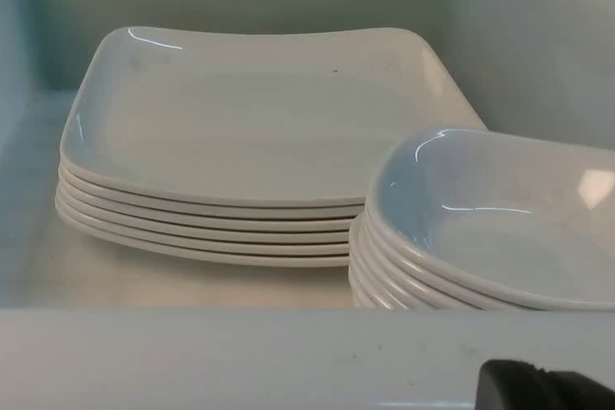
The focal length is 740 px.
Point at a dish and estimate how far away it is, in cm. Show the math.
Location: (223, 118)
Edge pixels: (68, 117), (478, 118)
Span in the image = sqrt((478 - 68)**2 + (118 - 117)**2) = 410 px
Real span ~ 23.2 cm
Depth = focal length * real span / span in the image = 740 * 23.2 / 410 = 41.9 cm
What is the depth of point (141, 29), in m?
0.535
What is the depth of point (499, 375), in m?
0.108
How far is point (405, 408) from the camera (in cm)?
13.2
